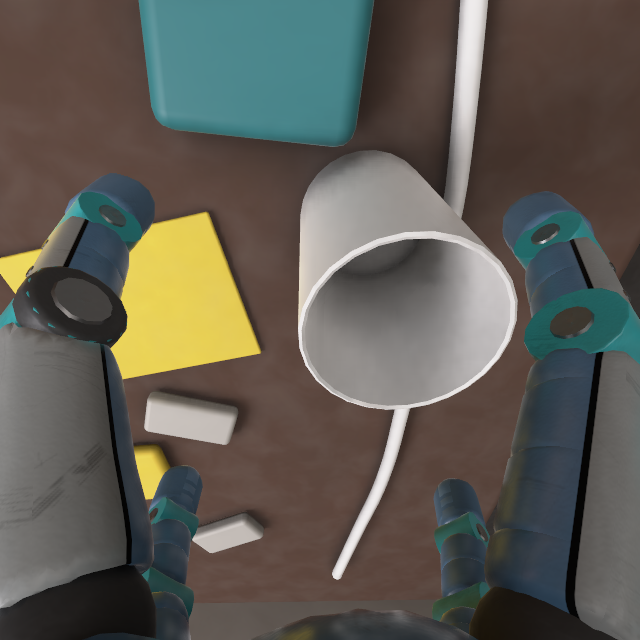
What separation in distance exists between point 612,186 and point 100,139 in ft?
1.219

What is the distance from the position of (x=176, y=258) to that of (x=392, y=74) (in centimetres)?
20.3

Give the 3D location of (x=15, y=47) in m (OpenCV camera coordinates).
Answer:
(-0.183, -0.164, 0.237)

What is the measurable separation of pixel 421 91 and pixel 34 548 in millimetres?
294

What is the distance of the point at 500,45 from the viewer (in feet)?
0.803

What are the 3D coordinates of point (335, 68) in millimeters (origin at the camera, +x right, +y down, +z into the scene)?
(8, -135, 211)

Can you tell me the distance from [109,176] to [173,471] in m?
0.103

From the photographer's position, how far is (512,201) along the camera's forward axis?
0.988 ft

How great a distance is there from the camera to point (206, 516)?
0.534 m

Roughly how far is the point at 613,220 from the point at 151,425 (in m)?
0.455

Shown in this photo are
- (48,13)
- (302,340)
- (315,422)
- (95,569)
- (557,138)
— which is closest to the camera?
(95,569)

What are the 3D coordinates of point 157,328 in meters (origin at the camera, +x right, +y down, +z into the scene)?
(-0.145, 0.008, 0.351)

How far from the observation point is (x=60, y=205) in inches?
11.47

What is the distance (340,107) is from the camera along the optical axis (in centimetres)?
22.1

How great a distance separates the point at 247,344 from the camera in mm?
364

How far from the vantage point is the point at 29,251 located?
0.307 meters

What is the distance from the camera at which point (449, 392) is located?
204 millimetres

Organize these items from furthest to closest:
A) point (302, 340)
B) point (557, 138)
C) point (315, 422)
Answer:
point (315, 422)
point (557, 138)
point (302, 340)

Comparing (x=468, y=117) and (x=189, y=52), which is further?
(x=468, y=117)

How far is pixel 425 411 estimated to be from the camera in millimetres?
431

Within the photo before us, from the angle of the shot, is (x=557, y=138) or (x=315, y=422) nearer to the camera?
(x=557, y=138)

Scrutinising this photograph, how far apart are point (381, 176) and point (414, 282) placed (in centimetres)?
9.4
